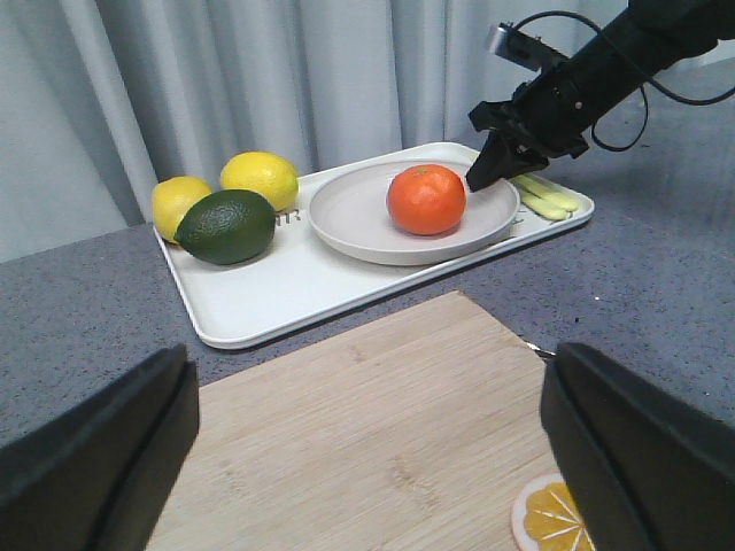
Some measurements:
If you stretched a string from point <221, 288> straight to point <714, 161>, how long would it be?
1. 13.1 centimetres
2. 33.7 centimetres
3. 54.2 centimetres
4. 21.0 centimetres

3

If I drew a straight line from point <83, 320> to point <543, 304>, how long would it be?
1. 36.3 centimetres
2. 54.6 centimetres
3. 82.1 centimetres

1

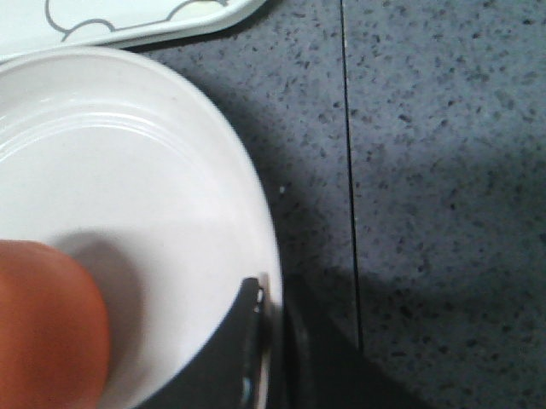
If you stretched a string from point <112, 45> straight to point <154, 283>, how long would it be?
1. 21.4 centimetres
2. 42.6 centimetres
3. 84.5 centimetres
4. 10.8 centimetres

4

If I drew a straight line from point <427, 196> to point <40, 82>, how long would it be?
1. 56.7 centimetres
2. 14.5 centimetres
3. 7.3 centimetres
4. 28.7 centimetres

2

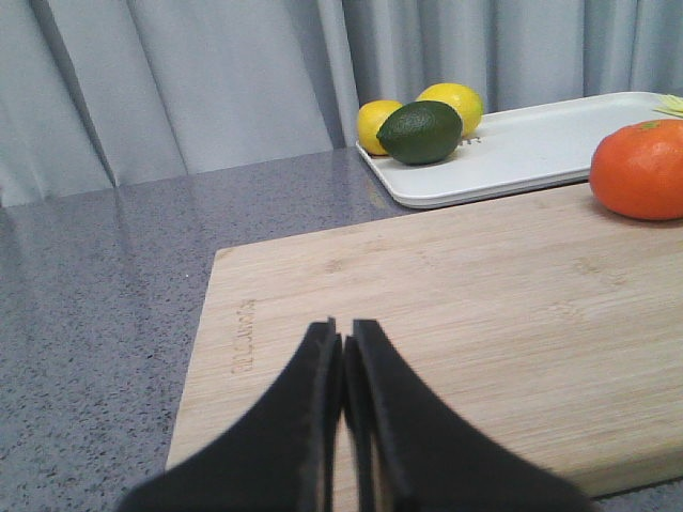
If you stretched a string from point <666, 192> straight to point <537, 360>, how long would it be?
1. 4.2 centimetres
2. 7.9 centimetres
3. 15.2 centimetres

3

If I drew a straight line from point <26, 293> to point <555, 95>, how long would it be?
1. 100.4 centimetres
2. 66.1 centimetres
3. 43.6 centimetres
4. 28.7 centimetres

2

